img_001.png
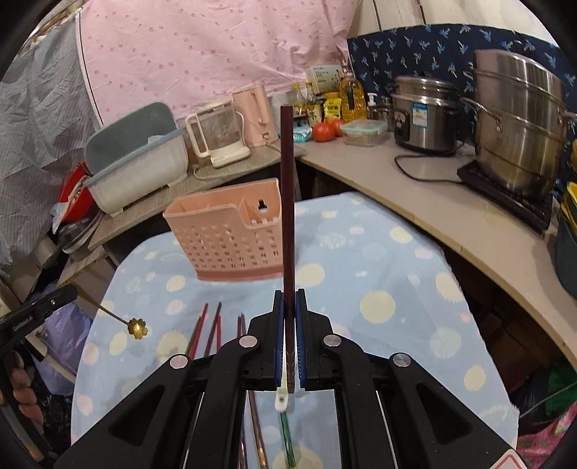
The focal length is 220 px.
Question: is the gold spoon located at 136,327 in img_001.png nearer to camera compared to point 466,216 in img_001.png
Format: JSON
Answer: {"value": true}

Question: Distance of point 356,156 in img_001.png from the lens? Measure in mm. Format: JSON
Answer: {"value_mm": 652}

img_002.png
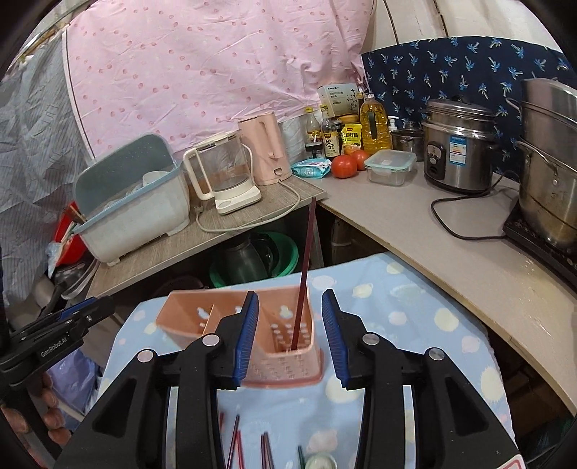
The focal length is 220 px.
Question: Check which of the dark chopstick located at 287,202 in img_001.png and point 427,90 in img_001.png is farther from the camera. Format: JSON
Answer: {"value": "point 427,90 in img_001.png"}

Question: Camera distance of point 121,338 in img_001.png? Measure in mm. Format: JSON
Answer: {"value_mm": 306}

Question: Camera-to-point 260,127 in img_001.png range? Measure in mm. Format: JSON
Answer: {"value_mm": 785}

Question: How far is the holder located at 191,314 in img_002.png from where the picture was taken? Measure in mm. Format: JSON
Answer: {"value_mm": 287}

